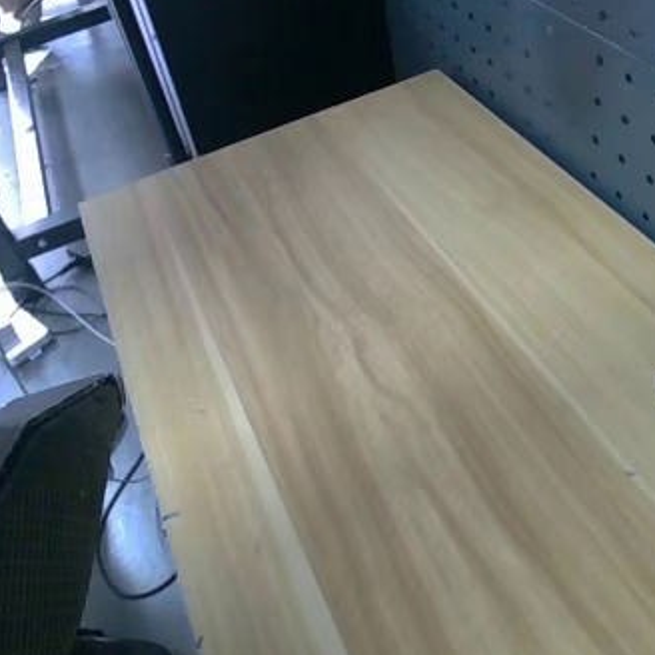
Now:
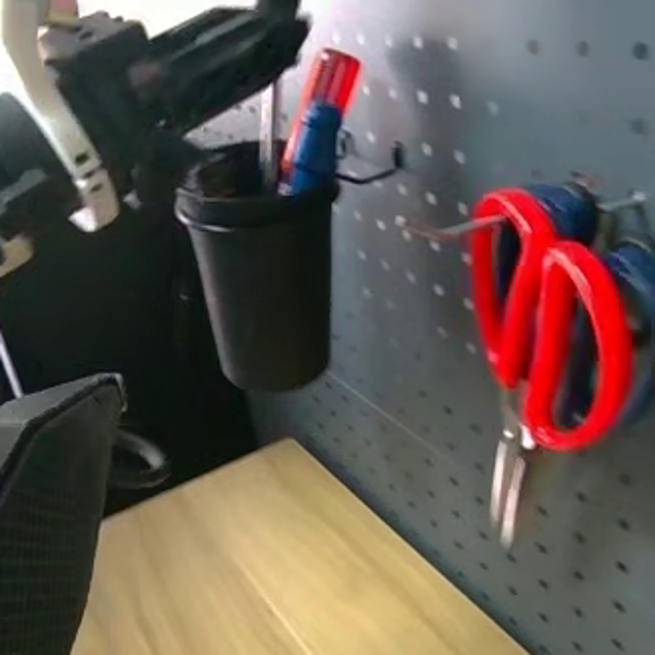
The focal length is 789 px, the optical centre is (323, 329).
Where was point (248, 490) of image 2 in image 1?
[388, 117]
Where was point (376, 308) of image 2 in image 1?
out of view
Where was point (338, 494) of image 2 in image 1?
[486, 122]
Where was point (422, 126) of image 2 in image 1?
out of view
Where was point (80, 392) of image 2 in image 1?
on the gripper
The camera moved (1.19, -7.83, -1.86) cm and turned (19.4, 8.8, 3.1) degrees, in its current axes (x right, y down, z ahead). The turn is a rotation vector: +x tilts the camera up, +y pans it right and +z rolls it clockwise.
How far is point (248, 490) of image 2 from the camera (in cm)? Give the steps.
Same point in image 1: (388, 117)
Lens distortion: small
With the camera's turn undone = (388, 117) rotated by (-19.4, -8.8, -3.1) degrees = (261, 390)
Disparity in y = 390 - 490 = -100 px
Pixels from centre = 390 - 329 = 61 px
Depth = (focal length × move down - pixels from centre × move ahead) / disparity = (789 × (-7.83) - 61 × (-1.86)) / (-100) = (-6177.87 - (-113.46)) / (-100) = -6064.41 / (-100) = 60.6 cm
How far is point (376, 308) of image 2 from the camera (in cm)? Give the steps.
Same point in image 1: out of view, so can't triangulate
Estimated depth ≈ 45.3 cm
